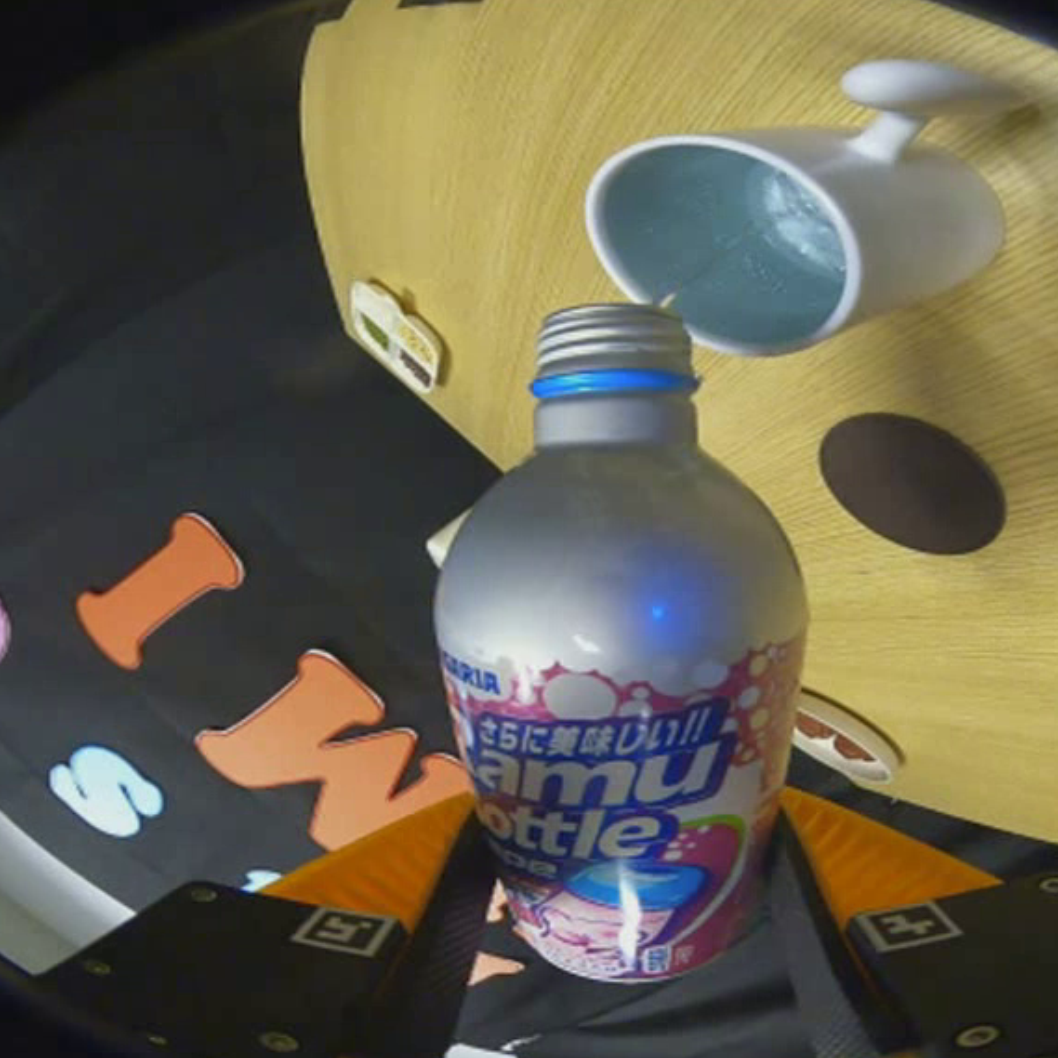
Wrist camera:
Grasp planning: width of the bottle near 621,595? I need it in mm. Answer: Approximately 58 millimeters.
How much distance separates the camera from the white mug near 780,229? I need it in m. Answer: Approximately 0.152 meters.
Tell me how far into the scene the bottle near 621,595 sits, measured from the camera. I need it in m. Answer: Approximately 0.082 meters.
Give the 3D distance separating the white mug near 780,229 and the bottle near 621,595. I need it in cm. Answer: Approximately 15.5 centimeters.
